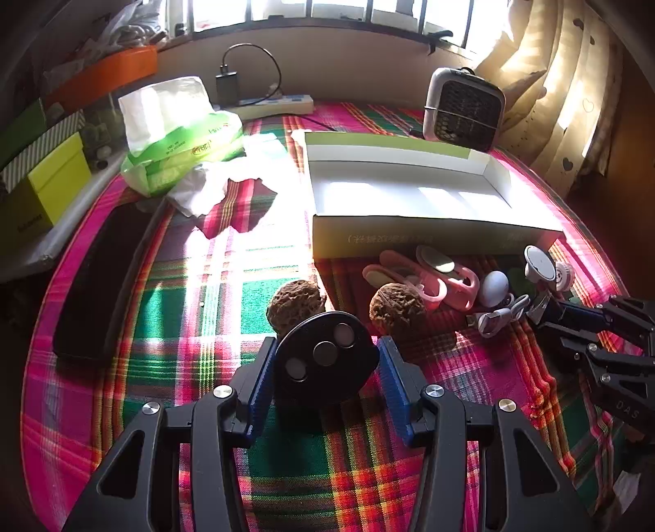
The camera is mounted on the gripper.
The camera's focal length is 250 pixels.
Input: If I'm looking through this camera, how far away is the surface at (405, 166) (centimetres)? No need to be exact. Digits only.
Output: 26
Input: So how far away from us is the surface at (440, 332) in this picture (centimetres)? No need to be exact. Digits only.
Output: 14
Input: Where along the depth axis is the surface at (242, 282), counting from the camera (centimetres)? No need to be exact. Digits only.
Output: 15
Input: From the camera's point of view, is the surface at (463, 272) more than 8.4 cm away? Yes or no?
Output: yes
